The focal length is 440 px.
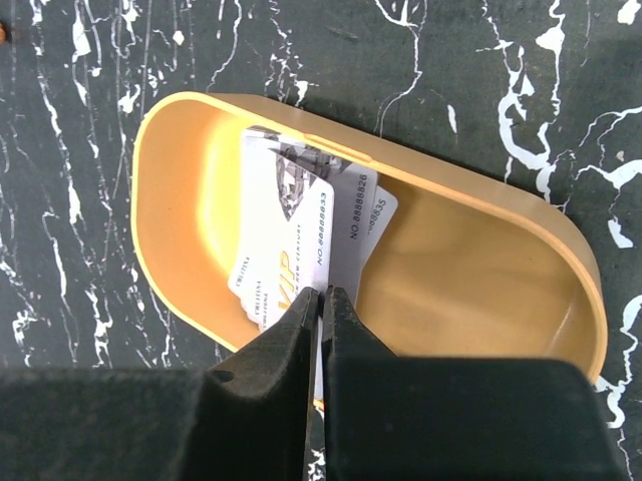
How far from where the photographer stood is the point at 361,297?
0.192 meters

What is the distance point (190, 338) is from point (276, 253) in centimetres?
13.7

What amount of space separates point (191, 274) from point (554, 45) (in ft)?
0.595

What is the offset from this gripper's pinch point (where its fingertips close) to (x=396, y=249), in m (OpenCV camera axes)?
(0.032, -0.016, 0.032)

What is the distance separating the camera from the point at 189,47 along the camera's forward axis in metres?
0.215

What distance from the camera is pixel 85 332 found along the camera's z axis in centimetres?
35.1

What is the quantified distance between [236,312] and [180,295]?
29 mm

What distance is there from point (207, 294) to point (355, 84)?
0.120 metres

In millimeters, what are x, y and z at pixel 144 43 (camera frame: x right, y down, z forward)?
(-91, -102, 230)

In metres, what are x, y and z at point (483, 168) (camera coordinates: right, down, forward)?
(0.060, -0.026, 0.157)

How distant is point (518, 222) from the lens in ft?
0.382

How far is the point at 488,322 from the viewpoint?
0.168m

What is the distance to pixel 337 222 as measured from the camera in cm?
16.0

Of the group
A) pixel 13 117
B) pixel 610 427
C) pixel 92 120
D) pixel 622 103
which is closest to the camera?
pixel 622 103

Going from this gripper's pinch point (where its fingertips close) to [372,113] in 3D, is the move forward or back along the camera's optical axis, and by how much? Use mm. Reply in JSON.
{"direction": "forward", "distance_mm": 25}

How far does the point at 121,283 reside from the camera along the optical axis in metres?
0.303

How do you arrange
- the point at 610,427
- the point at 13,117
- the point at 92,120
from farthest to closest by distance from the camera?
the point at 13,117 > the point at 92,120 > the point at 610,427

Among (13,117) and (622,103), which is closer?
(622,103)

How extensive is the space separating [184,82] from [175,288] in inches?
4.06

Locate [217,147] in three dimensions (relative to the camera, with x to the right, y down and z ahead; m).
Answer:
(-0.050, -0.045, 0.213)

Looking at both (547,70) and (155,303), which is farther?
(155,303)

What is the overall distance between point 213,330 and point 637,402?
0.172 meters

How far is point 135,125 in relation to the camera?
0.825 feet

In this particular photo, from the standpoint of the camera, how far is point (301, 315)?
11.2cm

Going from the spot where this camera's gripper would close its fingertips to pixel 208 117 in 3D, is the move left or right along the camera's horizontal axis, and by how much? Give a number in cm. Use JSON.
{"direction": "left", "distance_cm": 5.0}

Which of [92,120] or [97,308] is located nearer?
[92,120]

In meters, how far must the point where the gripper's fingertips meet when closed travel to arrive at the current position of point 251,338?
0.062
